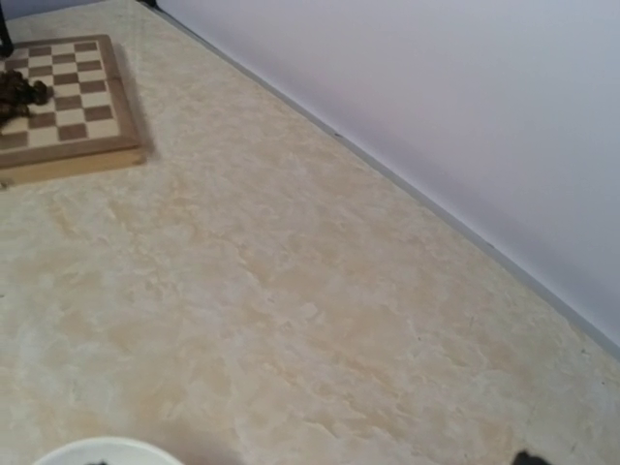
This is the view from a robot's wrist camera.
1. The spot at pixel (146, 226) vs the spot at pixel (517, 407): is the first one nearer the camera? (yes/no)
no
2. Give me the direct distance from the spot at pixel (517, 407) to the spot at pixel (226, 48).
about 65 cm
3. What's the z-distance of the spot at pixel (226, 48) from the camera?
about 75 cm
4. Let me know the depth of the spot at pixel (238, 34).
about 72 cm
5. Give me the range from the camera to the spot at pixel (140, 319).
about 37 cm
